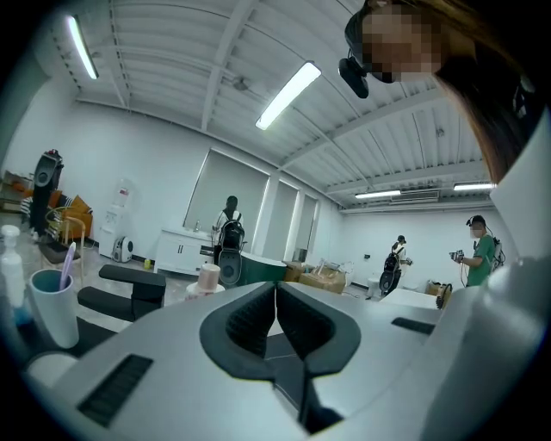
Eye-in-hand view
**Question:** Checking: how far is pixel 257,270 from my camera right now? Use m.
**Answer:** Looks like 2.834 metres.

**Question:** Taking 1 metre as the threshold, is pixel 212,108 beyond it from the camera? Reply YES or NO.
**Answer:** YES

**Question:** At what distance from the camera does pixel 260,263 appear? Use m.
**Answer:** About 2.843 metres from the camera.

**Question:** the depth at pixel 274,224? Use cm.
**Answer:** That's 416.8 centimetres.

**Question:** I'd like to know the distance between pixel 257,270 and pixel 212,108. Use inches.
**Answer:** About 146.9 inches apart.

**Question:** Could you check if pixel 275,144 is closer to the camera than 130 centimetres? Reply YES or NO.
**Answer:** NO

